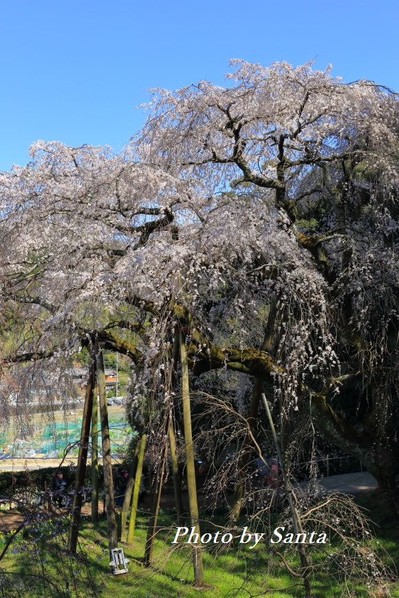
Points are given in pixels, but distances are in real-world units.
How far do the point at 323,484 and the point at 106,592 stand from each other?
7.43m

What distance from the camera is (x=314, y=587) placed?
6.04 m

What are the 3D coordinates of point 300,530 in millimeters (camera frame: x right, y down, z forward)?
(663, 1516, 3705)

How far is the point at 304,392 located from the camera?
6984mm

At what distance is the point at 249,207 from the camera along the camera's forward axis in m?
7.48

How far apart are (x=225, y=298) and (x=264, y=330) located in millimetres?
804

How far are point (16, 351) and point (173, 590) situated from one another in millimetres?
3426

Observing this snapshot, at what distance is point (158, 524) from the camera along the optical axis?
376 inches

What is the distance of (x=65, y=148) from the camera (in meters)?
7.64

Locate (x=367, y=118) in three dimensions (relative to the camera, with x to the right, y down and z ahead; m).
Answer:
(2.23, -2.40, 7.54)

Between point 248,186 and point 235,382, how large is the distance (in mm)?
4966

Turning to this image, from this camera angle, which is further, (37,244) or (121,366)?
(121,366)

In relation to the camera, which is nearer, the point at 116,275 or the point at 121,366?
the point at 116,275

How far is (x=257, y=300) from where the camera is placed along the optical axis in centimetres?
744

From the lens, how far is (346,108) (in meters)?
7.61

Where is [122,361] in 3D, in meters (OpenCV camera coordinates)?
(-2.48, 2.04, 18.36)

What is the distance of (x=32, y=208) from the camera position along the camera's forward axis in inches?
278

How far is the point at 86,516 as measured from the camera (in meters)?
10.4

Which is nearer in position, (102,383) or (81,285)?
(81,285)

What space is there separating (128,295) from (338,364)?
2.64m

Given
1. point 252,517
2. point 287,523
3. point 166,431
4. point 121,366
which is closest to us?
point 252,517

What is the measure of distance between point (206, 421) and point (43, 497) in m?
10.5

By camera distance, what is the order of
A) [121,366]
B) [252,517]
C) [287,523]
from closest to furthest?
[252,517], [287,523], [121,366]
